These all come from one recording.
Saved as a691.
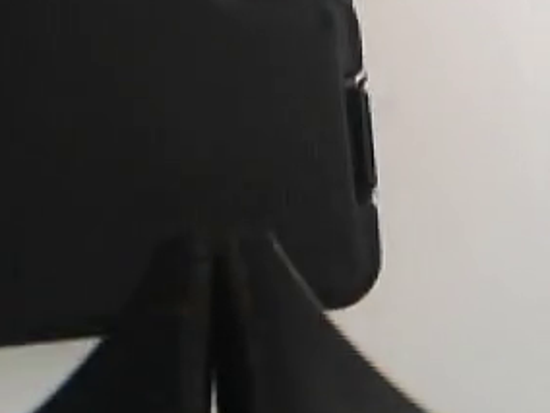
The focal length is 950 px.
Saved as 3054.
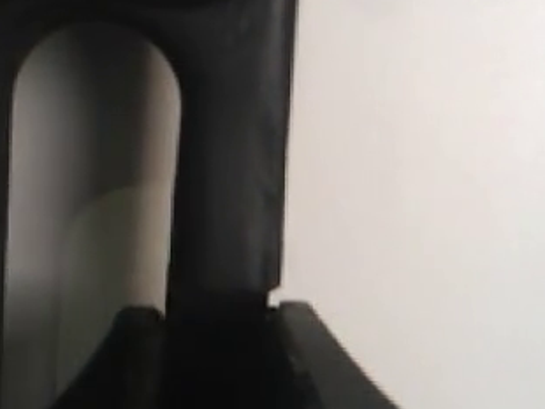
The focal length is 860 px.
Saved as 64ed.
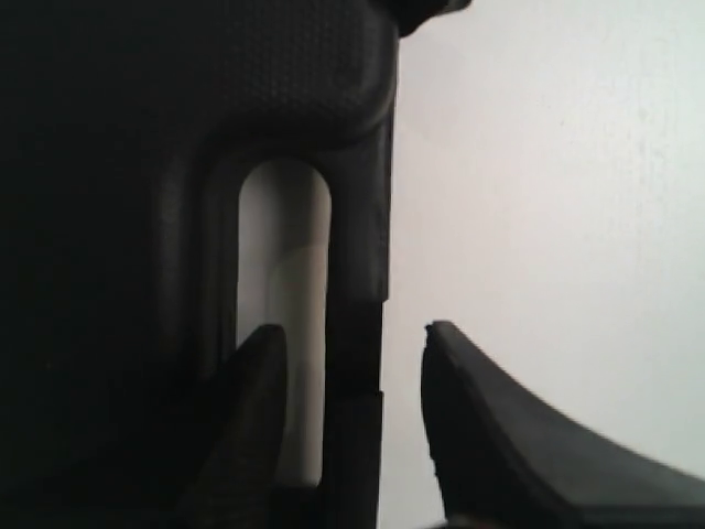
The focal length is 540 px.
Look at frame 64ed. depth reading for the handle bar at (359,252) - 10.5 cm
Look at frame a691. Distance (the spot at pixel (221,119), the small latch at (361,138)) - 3.5 cm
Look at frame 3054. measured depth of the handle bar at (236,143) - 10.6 cm
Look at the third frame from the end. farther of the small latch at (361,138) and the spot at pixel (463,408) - the spot at pixel (463,408)
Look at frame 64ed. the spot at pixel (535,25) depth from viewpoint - 15.2 cm
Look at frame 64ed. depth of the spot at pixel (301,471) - 16.2 cm
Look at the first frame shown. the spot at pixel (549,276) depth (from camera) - 30.1 cm
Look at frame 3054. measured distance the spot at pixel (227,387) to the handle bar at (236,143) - 2.9 cm
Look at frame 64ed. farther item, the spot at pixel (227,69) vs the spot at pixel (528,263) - the spot at pixel (528,263)
